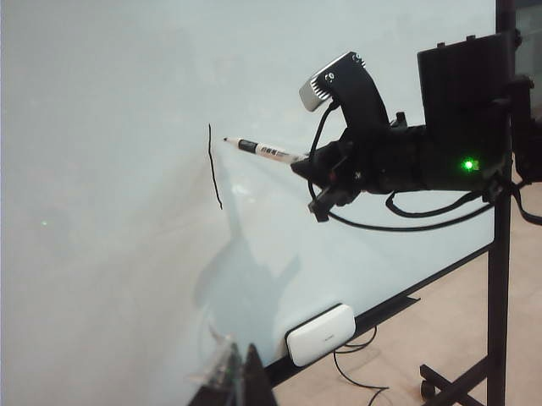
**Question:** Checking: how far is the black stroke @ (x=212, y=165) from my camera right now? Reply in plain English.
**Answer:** The black stroke @ (x=212, y=165) lies at roughly 517 mm from the camera.

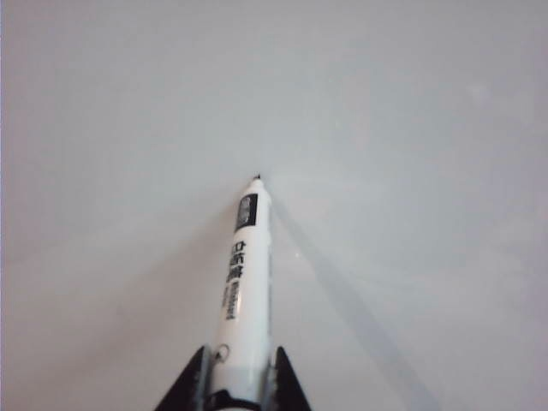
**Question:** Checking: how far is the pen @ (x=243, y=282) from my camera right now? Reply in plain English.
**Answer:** The pen @ (x=243, y=282) lies at roughly 116 mm from the camera.

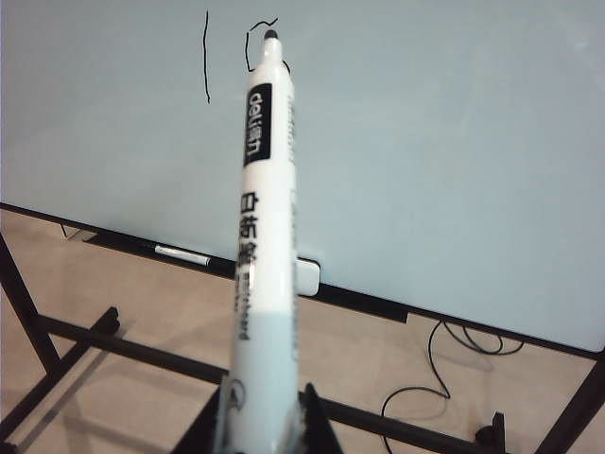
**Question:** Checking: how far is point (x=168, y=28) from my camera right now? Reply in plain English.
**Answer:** Point (x=168, y=28) lies at roughly 560 mm from the camera.

